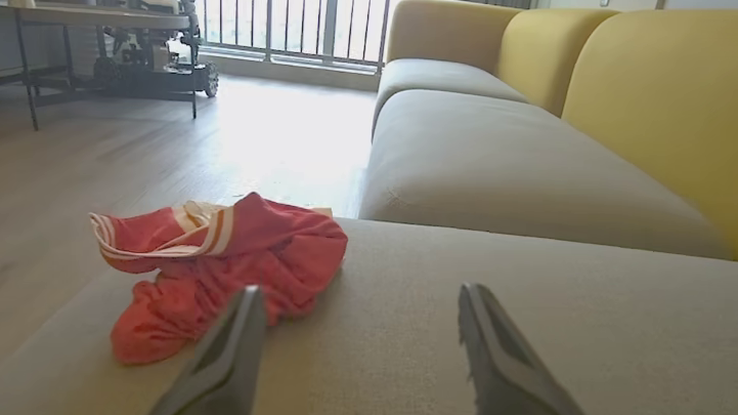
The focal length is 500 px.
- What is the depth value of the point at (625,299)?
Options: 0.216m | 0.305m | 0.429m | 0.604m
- 0.429m
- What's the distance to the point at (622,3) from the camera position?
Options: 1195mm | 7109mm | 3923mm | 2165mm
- 2165mm
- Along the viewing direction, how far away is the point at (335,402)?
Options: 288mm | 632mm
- 288mm
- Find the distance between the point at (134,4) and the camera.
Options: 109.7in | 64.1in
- 109.7in
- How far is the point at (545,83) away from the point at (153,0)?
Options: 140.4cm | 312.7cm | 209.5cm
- 209.5cm
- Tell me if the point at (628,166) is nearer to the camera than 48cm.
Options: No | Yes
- No
